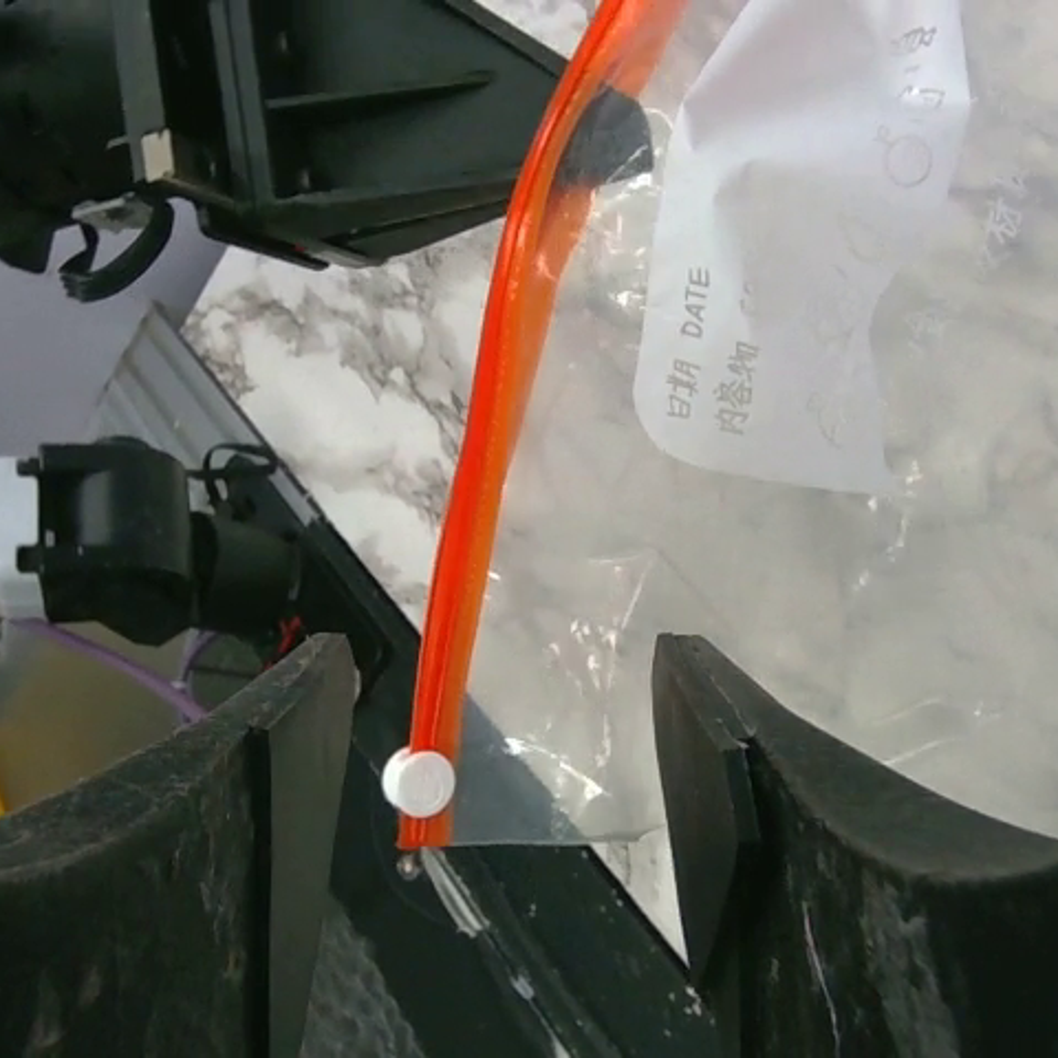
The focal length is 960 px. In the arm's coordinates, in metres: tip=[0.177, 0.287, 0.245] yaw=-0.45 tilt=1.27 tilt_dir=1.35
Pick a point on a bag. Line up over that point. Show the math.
Bag: at (973, 397)
Spot straight below the gripper: (929, 752)
Error right in the image: about 0.033 m
Error up in the image: about 0.123 m
Image right, in the arm's axes = (cos(yaw), sin(yaw)) = (cos(-0.45), sin(-0.45)) = (0.900, -0.435)
Image up, in the arm's axes = (-sin(yaw), cos(yaw)) = (0.435, 0.900)
Move = error right * image right + error up * image up = 0.033 * (0.900, -0.435) + 0.123 * (0.435, 0.900) = (0.083, 0.096) m
New position = tip + move = (0.177, 0.287) + (0.083, 0.096) = (0.260, 0.383) m
Distance to move = sqrt(0.083^2 + 0.096^2) = 0.127 m
Lined up before moving (within 0.02 m)? 0.127 >= 0.02, so no
